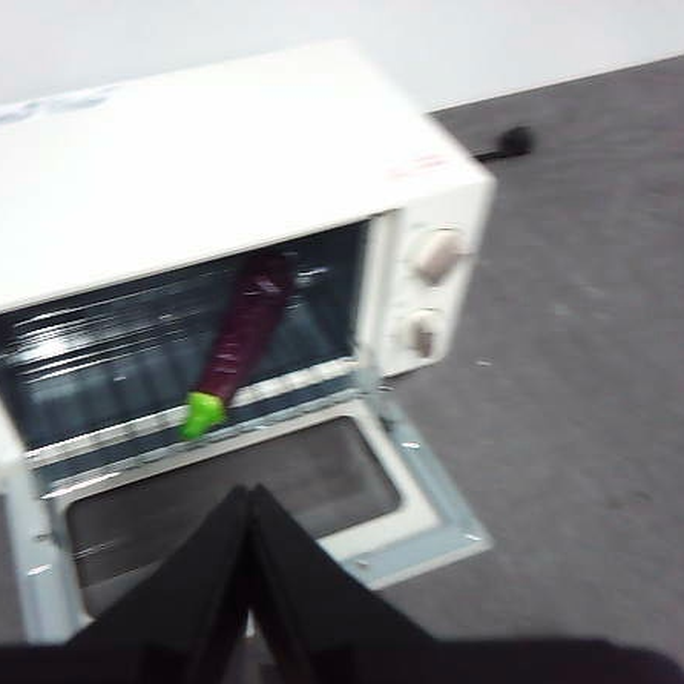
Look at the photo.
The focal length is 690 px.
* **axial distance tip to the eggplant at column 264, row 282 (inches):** 14.9
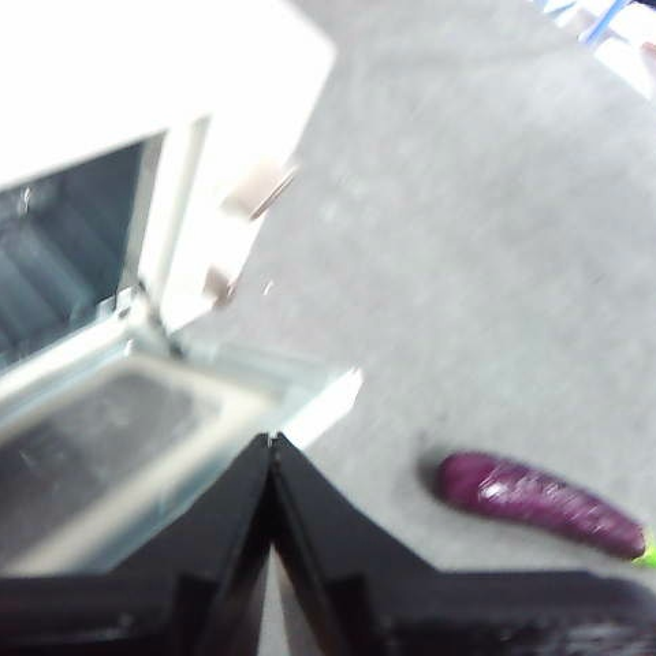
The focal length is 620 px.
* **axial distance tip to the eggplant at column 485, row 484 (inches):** 8.8
